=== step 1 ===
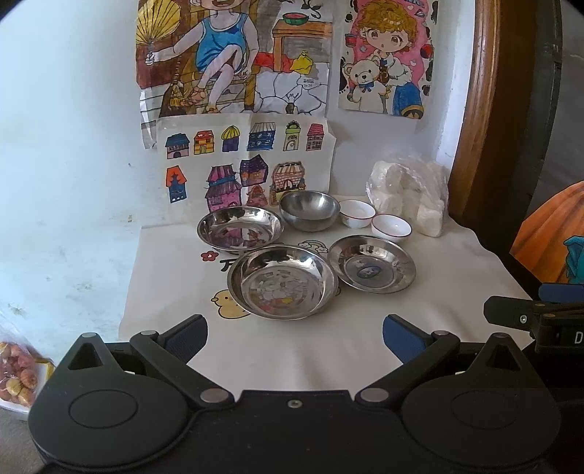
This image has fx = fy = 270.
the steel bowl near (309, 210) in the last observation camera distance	596 millimeters
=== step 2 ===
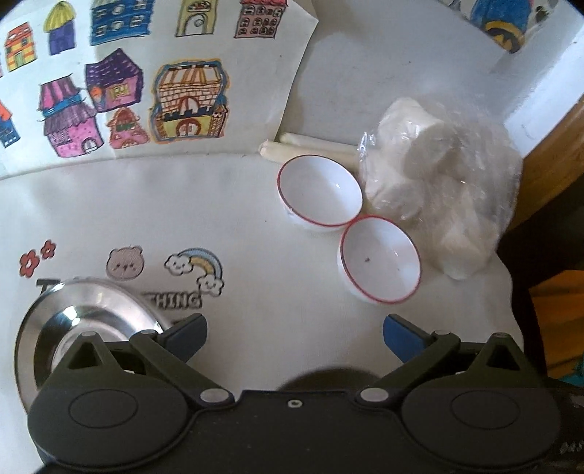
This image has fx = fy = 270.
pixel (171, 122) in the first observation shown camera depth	446 millimeters
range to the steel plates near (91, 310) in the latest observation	176 millimeters
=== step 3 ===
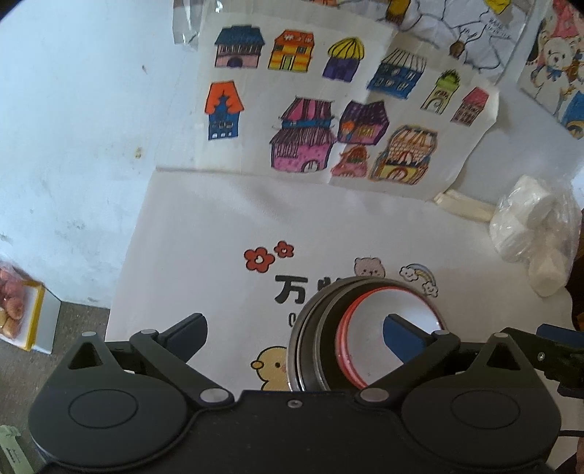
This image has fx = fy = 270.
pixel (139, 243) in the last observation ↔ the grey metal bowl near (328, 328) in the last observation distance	228 millimeters
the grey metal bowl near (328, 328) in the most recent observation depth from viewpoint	203 millimeters
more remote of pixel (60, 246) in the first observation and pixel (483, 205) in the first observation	Pixel (483, 205) in the first observation
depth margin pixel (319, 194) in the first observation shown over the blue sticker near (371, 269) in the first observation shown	119 millimeters
